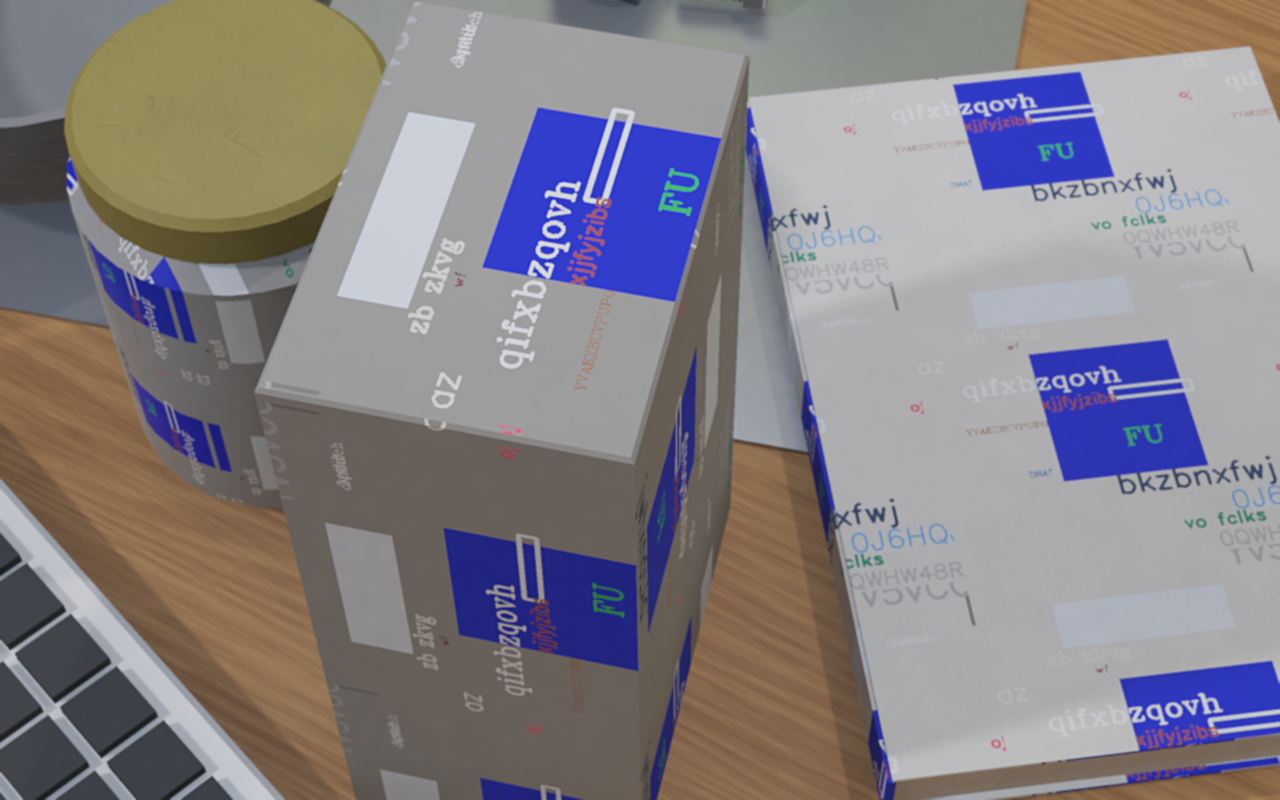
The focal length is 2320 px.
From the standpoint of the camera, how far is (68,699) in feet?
1.777

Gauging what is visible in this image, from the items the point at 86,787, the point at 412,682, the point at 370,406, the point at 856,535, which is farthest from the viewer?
the point at 856,535

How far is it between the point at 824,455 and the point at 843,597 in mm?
37

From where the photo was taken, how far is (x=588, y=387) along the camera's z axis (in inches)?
16.07

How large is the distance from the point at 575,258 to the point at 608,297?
0.011m

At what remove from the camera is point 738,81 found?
45.0cm

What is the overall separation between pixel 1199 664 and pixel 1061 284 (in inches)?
4.50

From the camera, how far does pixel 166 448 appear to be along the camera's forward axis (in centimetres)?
57.9

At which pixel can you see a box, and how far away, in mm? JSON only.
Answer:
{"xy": [516, 406], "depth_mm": 406}

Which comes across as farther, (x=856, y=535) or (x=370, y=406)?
(x=856, y=535)

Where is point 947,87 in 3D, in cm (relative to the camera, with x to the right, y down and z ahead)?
(8.6, -8.7, 64.6)

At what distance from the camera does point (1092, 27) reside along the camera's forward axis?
0.685 m

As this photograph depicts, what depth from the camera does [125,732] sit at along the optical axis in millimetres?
533

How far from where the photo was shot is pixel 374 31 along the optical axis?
0.685 meters

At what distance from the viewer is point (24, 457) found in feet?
1.968

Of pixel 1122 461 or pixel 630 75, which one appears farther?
pixel 1122 461

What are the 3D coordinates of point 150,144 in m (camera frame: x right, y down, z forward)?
(-0.107, -0.056, 0.510)

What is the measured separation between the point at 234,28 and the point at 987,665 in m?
0.227
